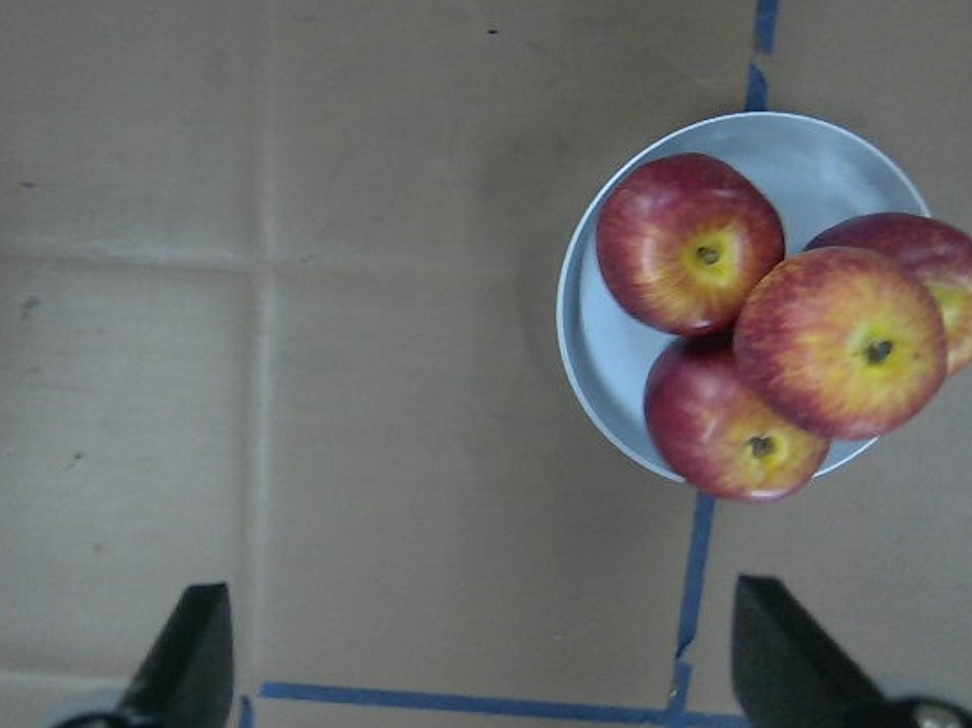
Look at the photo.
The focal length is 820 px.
Q1. To center the gripper on the darker apple seen at 714,427, go left or right?
A1. right

Q2. Going 0.1 m along the direction the fingers point: short of the darker apple seen at 714,427 still? (yes/no)
A2. yes

